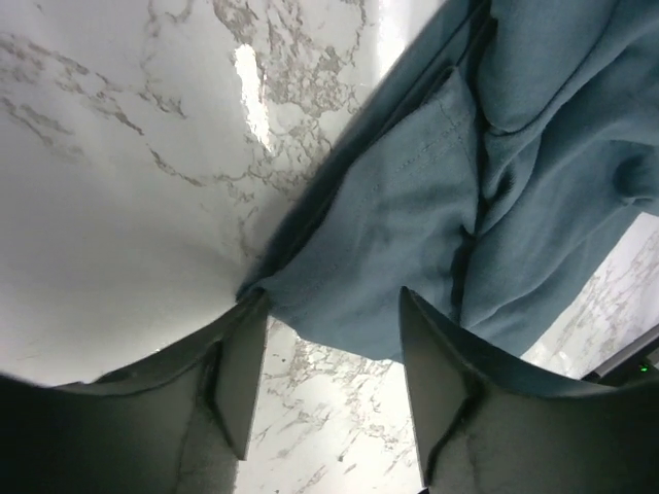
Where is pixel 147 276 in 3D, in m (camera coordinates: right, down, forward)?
(-0.060, 0.009, 0.129)

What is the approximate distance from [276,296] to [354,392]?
106 millimetres

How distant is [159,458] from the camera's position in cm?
6.3

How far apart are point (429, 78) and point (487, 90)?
0.020m

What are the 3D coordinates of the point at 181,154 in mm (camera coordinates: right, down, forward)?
(-44, -27, 115)

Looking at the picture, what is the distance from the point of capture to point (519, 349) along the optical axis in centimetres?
24.2

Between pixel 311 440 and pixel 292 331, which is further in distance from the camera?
pixel 311 440

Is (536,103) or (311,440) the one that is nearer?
(536,103)

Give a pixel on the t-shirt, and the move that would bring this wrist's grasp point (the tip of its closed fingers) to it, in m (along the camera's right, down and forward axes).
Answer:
(412, 196), offset (0.031, -0.039, 0.005)

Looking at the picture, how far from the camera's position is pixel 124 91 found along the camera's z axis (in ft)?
0.327

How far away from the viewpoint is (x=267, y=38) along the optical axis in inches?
4.32

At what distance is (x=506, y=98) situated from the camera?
0.430 ft

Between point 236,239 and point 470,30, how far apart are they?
10.6 cm

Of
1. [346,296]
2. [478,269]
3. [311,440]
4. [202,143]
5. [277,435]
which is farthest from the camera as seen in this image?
[311,440]

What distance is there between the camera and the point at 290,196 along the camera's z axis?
0.460 feet

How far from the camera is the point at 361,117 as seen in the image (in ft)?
0.452

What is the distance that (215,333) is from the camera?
100 millimetres

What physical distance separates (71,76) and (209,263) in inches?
2.62
